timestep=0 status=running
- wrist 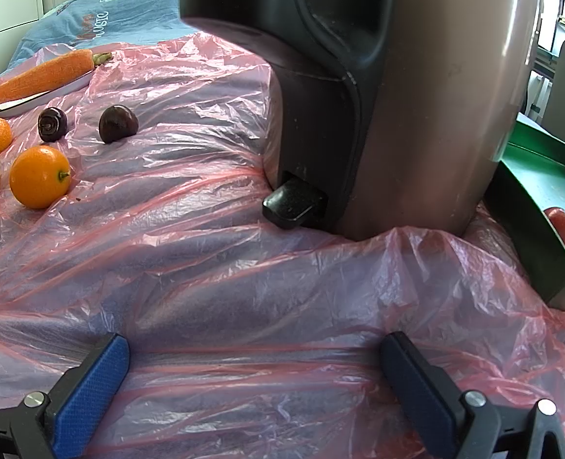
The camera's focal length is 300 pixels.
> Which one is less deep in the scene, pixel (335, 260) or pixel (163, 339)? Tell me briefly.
Pixel (163, 339) is in front.
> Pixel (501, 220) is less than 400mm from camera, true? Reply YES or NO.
YES.
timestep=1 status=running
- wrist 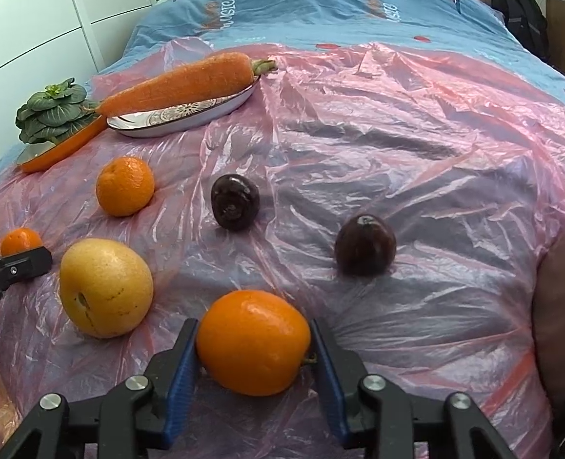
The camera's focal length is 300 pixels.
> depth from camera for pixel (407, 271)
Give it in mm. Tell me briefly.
Somewhere near 128mm.
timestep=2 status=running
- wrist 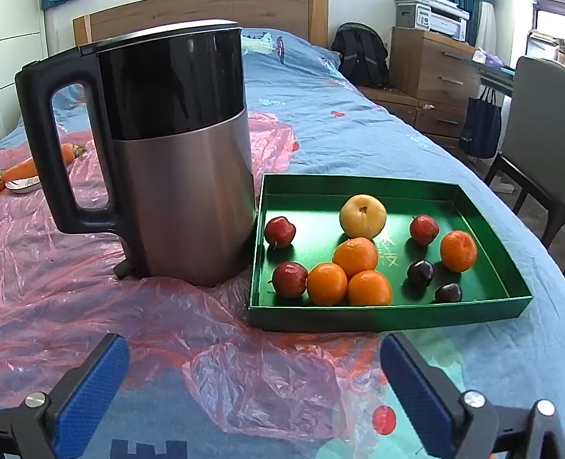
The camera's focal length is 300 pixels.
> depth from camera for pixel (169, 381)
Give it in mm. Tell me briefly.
The camera is 194mm from pixel (169, 381).
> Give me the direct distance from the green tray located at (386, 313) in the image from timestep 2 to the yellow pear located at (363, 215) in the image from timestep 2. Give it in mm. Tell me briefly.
About 119mm.
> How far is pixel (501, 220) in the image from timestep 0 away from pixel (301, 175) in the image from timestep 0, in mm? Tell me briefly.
I'd say 132mm.
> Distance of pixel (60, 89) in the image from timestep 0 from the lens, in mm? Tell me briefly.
About 268mm from the camera.
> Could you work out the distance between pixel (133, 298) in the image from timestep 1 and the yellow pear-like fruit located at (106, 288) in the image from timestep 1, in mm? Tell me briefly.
roughly 14mm
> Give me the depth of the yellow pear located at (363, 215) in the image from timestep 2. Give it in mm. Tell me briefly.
It's 316mm away.
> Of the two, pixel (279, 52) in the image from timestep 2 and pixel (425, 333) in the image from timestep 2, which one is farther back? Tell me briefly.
Pixel (279, 52) in the image from timestep 2 lies farther out.
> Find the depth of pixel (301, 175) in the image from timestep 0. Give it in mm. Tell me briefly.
Close to 130mm.
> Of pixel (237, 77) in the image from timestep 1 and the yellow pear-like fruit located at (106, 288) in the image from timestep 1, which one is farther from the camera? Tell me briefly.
Pixel (237, 77) in the image from timestep 1, by depth.
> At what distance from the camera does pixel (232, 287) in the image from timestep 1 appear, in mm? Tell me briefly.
That's 134mm.
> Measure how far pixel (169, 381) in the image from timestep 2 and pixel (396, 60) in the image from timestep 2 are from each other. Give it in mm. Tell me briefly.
It comes to 2027mm.
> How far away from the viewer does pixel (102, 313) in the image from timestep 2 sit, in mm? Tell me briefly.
Approximately 234mm.
